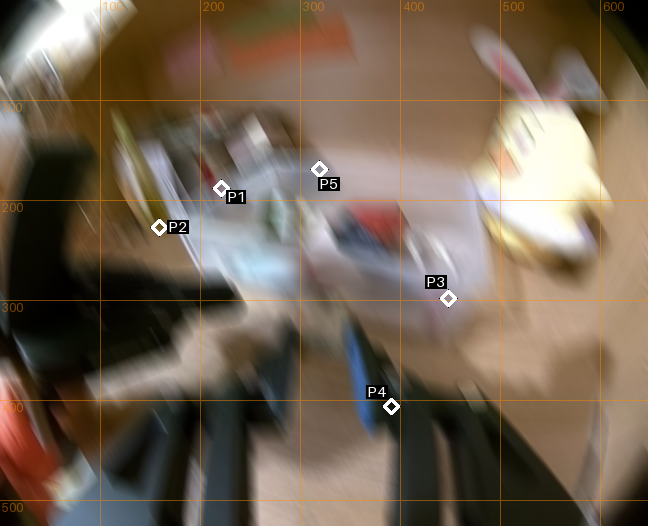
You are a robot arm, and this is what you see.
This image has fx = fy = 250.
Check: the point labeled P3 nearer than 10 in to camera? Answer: Yes.
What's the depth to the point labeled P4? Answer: 2.6 in.
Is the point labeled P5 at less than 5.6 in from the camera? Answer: No.
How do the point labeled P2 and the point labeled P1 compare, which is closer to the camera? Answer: The point labeled P1.
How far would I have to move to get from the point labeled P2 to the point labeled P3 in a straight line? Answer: 17.8 in.
